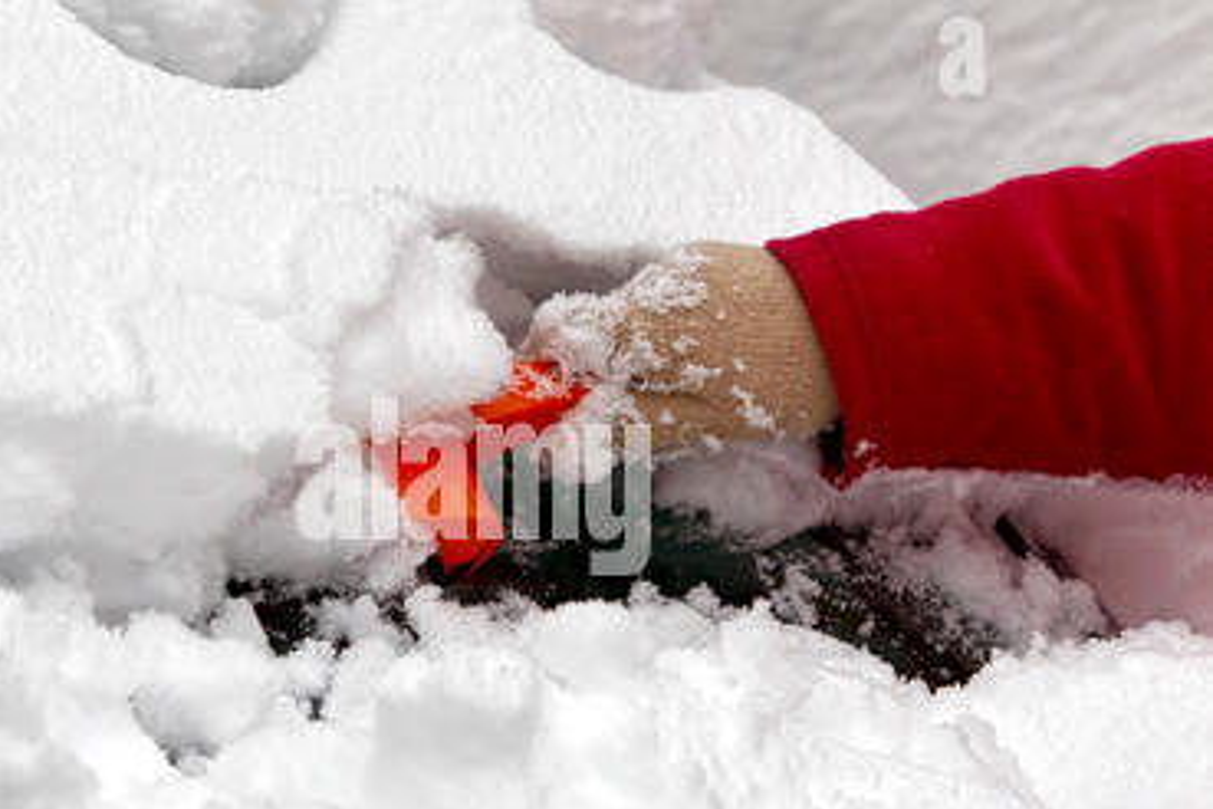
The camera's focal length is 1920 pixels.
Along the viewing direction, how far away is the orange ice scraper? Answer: about 30.2 inches
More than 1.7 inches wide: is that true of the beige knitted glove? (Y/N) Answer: Y
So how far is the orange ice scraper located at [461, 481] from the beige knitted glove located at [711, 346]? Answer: about 4.6 inches
